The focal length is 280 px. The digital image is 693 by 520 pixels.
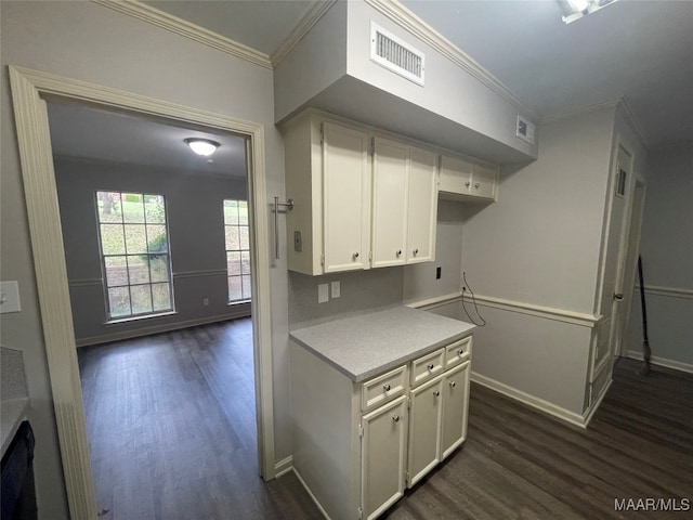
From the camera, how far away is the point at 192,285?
15.6 ft

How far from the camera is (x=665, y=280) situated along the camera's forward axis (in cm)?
320

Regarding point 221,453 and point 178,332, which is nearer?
point 221,453

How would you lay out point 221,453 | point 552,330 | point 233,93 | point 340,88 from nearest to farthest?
point 340,88, point 233,93, point 221,453, point 552,330

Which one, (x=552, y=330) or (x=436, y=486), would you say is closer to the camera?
(x=436, y=486)

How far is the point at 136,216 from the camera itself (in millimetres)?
4293

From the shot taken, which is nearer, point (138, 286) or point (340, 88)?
point (340, 88)

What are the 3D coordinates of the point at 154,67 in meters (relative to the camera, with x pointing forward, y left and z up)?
(1.28, 0.89, 0.89)

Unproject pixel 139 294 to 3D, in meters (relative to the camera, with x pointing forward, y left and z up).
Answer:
(4.39, 3.31, -0.54)

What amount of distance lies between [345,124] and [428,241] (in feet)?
3.43

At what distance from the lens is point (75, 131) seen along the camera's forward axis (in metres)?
2.71

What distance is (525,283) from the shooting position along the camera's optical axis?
2.55 meters

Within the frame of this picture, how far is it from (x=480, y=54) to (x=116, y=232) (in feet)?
16.5

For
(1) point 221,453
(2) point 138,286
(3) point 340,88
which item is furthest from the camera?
(2) point 138,286

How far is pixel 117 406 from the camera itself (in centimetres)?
251

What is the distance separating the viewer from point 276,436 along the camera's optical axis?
182cm

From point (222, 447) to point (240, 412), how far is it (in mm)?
405

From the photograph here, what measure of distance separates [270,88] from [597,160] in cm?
242

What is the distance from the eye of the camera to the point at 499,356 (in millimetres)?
2746

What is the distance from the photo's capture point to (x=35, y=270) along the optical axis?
1.10 metres

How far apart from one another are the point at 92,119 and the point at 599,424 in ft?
16.5

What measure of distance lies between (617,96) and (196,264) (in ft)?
18.0

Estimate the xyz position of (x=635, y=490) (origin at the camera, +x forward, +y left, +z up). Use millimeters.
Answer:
(1693, -1774, -1414)
